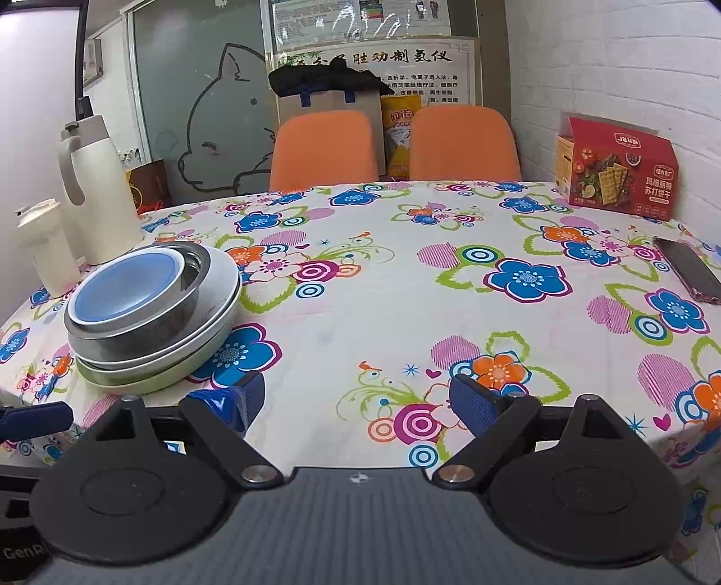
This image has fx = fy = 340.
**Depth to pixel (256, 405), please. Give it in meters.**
0.120 m

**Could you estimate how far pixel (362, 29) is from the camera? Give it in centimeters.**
113.5 cm

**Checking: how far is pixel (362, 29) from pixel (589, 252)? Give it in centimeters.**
138.8 cm

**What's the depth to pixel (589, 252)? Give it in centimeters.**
34.0 cm

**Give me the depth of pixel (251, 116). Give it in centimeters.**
142.9 cm

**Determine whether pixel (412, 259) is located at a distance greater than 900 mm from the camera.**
No

